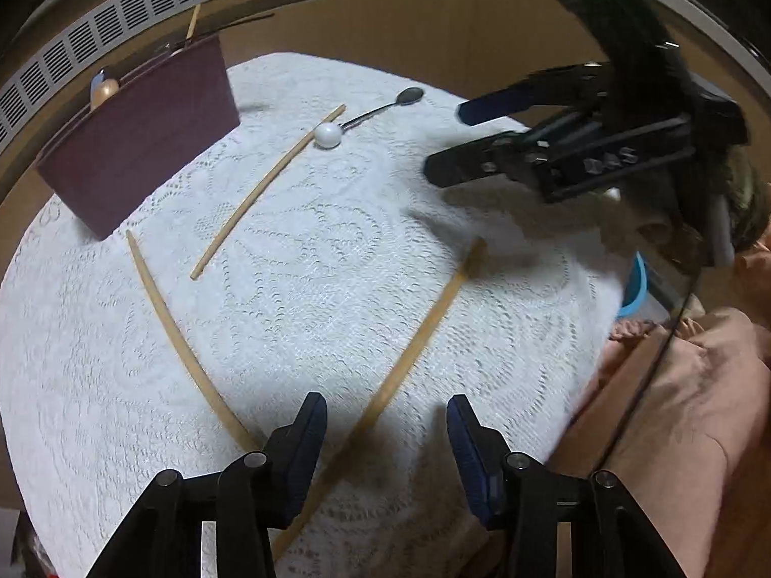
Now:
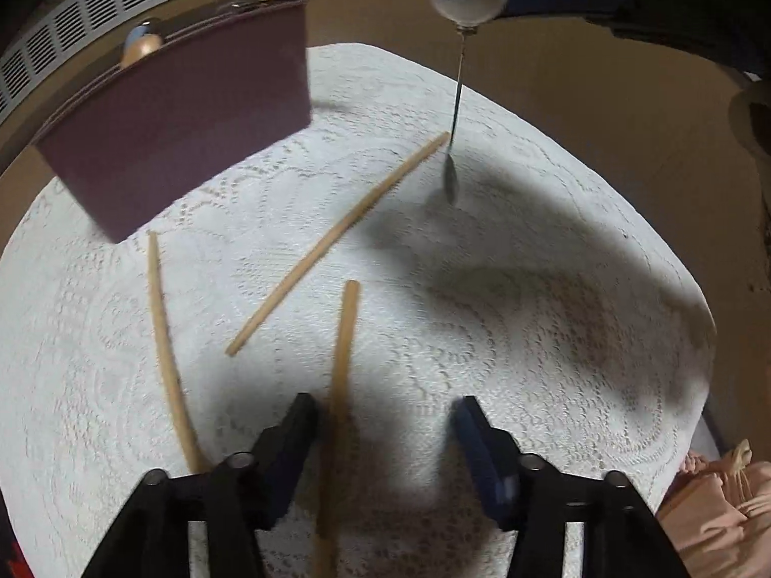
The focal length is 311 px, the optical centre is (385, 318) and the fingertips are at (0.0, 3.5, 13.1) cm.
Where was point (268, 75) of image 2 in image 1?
[199, 93]
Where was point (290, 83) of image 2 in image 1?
[219, 97]
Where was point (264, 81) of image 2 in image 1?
[198, 98]
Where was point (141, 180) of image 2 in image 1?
[118, 186]
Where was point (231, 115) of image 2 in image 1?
[178, 127]
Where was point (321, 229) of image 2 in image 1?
[251, 188]
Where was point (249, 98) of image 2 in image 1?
[189, 112]
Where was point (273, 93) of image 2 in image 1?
[207, 108]
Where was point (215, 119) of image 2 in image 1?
[167, 133]
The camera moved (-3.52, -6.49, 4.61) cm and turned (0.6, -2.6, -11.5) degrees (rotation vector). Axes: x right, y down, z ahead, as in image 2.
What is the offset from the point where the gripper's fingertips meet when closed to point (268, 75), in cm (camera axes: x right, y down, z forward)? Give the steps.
In image 1: (199, 93)
Lens distortion: too large to triangulate
Depth ~ 15.0 cm
Right of the camera ~ -7.9 cm
Down from the camera ~ -16.3 cm
From the fingertips = (right, down, depth) - fingertips = (-7.9, -16.3, 15.0) - (0.0, 3.5, 13.1) = (-7.9, -19.8, 1.9) cm
Is that point where the fingertips would close? no
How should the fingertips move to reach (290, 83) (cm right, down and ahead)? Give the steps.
In image 1: (219, 97)
Lens distortion: too large to triangulate
Depth ~ 16.7 cm
Right of the camera ~ -6.7 cm
Down from the camera ~ -16.7 cm
From the fingertips = (right, down, depth) - fingertips = (-6.7, -16.7, 16.7) - (0.0, 3.5, 13.1) = (-6.7, -20.2, 3.6) cm
Is that point where the fingertips would close? no
